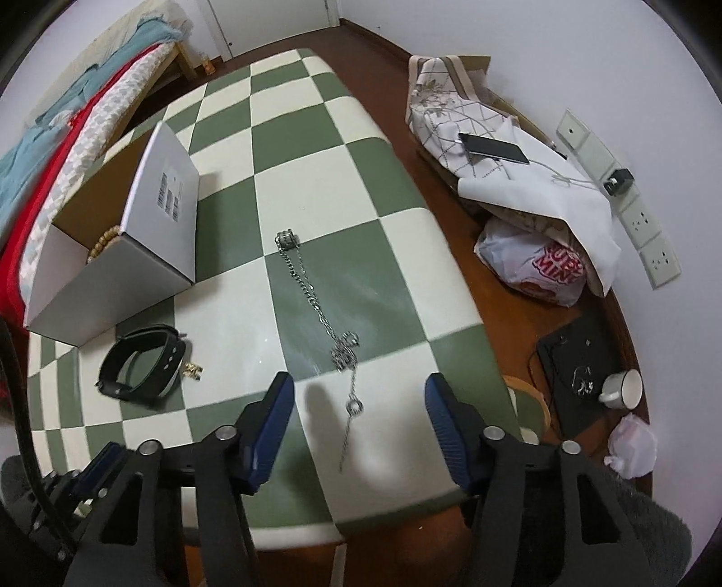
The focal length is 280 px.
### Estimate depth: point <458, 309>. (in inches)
roughly 5.8 in

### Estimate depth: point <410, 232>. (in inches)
roughly 6.4 in

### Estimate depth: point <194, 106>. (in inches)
roughly 10.4 in

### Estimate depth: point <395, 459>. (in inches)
roughly 4.9 in

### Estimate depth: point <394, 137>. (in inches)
roughly 31.5 in

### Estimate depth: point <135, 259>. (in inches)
roughly 4.7 in

